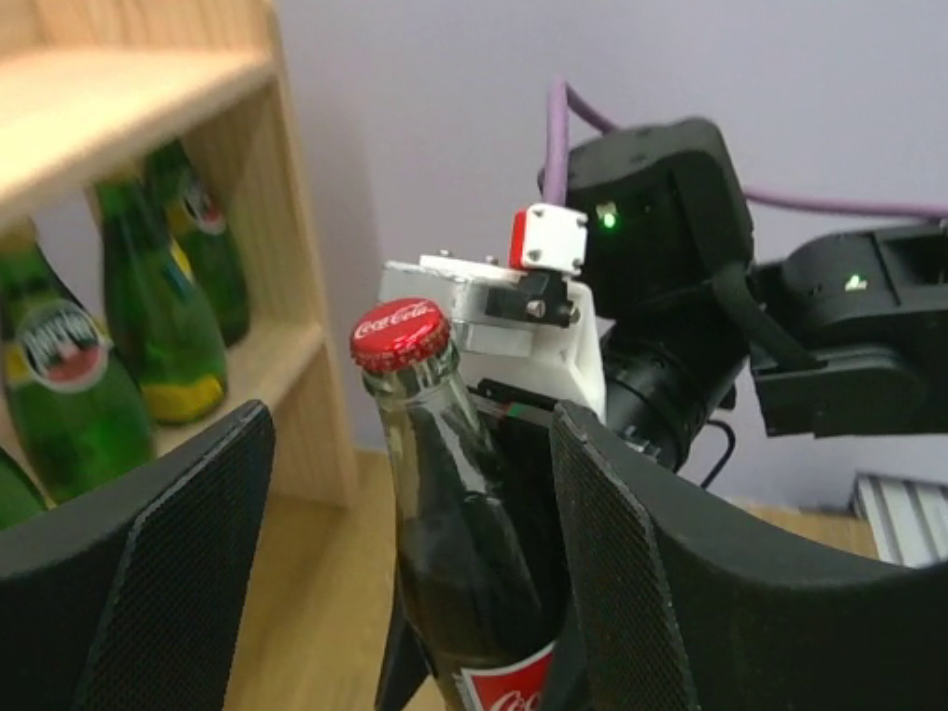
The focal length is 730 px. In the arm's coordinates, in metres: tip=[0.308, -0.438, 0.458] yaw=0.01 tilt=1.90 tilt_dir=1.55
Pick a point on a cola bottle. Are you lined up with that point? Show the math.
Cola bottle: pixel (480, 577)
Where the gripper would land if lowered straight down: (414, 484)
Error right in the picture ≈ 0.013 m
Error up in the picture ≈ 0.030 m (measured in the arm's xy plane; from this camera angle, the point appears below the landing spot)
Picture right, in the arm's axes = (cos(yaw), sin(yaw)) = (cos(0.01), sin(0.01)) = (1.000, 0.010)
Picture up, in the arm's axes = (-sin(yaw), cos(yaw)) = (-0.010, 1.000)
Move = error right · picture right + error up · picture up = 0.013 · (1.000, 0.010) + 0.030 · (-0.010, 1.000) = (0.013, 0.030) m
Goal = tip + move = (0.308, -0.438) + (0.013, 0.030) = (0.321, -0.408) m
Distance to move = √(0.013² + 0.030²) = 0.033 m
Lined up (within 0.02 m)? 0.033 ≥ 0.02, so no
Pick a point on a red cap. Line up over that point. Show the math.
Red cap: pixel (398, 334)
Where the gripper would land if lowered straight down: (414, 484)
Error right in the picture ≈ -0.005 m
Error up in the picture ≈ 0.045 m
Picture right, in the arm's axes = (cos(yaw), sin(yaw)) = (cos(0.01), sin(0.01)) = (1.000, 0.010)
Picture up, in the arm's axes = (-sin(yaw), cos(yaw)) = (-0.010, 1.000)
Move = error right · picture right + error up · picture up = -0.005 · (1.000, 0.010) + 0.045 · (-0.010, 1.000) = (-0.005, 0.045) m
Goal = tip + move = (0.308, -0.438) + (-0.005, 0.045) = (0.303, -0.393) m
Distance to move = √((-0.005)² + 0.045²) = 0.045 m
Lined up already (within 0.02 m)? 0.045 ≥ 0.02, so no
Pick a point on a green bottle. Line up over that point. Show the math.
Green bottle: pixel (178, 191)
Where the gripper would land if lowered straight down: (414, 484)
Error right in the picture ≈ -0.177 m
Error up in the picture ≈ 0.361 m
Picture right, in the arm's axes = (cos(yaw), sin(yaw)) = (cos(0.01), sin(0.01)) = (1.000, 0.010)
Picture up, in the arm's axes = (-sin(yaw), cos(yaw)) = (-0.010, 1.000)
Move = error right · picture right + error up · picture up = -0.177 · (1.000, 0.010) + 0.361 · (-0.010, 1.000) = (-0.181, 0.359) m
Goal = tip + move = (0.308, -0.438) + (-0.181, 0.359) = (0.127, -0.079) m
Distance to move = √((-0.181)² + 0.359²) = 0.402 m
Lined up already (within 0.02 m)? 0.402 ≥ 0.02, so no
